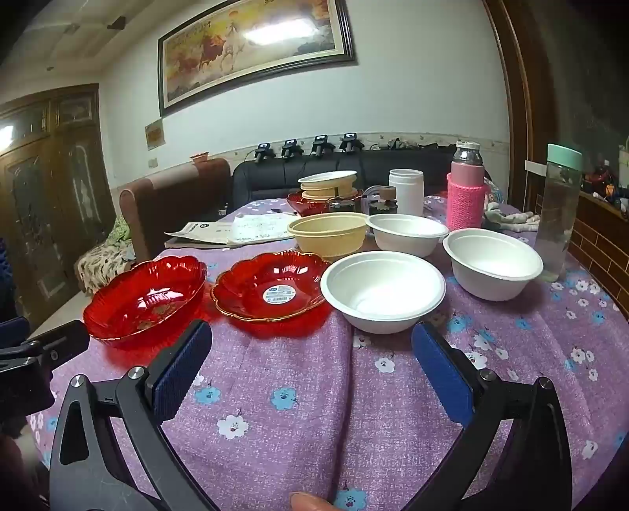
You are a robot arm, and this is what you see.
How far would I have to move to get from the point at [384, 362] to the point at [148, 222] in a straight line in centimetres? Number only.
144.1
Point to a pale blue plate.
no pale blue plate in this image
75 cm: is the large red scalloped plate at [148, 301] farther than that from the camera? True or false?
false
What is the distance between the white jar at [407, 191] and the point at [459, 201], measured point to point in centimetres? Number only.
13.7
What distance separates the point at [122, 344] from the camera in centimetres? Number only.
19.2
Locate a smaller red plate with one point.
[271, 289]
